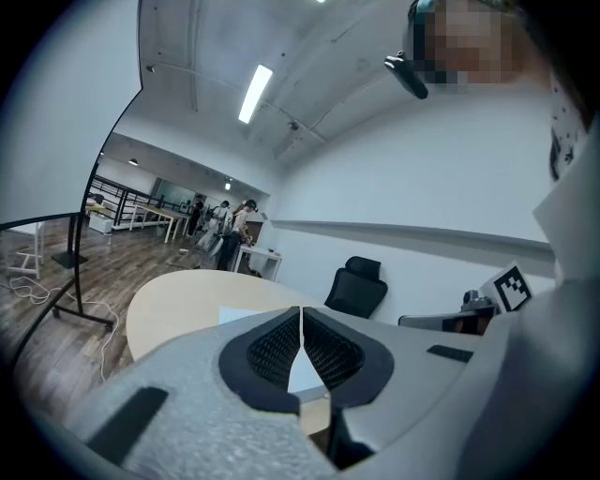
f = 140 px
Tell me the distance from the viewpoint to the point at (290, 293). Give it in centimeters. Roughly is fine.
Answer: 96
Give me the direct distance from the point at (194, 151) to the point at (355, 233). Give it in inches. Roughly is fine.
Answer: 148
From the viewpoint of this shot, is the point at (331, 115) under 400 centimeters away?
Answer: Yes
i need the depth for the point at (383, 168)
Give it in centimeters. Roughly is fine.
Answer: 124
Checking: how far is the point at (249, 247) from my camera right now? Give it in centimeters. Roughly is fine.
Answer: 268
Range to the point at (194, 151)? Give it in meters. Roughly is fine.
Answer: 2.56
